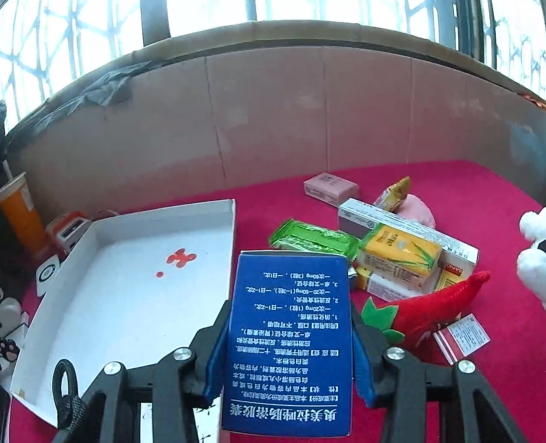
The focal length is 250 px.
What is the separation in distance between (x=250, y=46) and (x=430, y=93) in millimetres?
372

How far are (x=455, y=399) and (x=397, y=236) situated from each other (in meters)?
0.18

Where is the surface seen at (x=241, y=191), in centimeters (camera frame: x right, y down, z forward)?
(-5.6, -5.4, 43.5)

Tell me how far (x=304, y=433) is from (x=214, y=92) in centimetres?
42.1

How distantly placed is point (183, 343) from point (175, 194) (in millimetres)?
307

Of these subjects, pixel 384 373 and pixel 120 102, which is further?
pixel 120 102

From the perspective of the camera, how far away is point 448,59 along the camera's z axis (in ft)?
1.27

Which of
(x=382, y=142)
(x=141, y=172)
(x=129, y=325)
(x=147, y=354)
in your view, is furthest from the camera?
(x=382, y=142)

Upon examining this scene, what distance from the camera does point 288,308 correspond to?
91 mm

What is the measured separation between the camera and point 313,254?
0.10m

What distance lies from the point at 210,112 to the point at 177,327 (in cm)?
32.4

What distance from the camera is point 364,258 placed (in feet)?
0.70

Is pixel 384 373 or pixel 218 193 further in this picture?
pixel 218 193

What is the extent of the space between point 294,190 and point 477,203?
1.101ft

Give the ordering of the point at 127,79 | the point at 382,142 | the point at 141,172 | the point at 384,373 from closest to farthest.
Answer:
the point at 384,373
the point at 127,79
the point at 141,172
the point at 382,142

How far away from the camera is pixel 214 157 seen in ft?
1.36

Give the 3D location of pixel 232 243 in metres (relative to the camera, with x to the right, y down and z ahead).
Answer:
(-0.043, 0.024, 0.262)

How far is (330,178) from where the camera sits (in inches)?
14.61

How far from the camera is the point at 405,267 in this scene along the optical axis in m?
0.18

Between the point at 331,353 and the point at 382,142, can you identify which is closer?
the point at 331,353

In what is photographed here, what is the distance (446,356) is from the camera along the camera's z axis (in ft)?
0.41

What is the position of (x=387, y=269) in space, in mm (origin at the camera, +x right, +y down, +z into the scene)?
(101, 42, 199)

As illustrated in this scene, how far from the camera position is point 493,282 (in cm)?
19.3
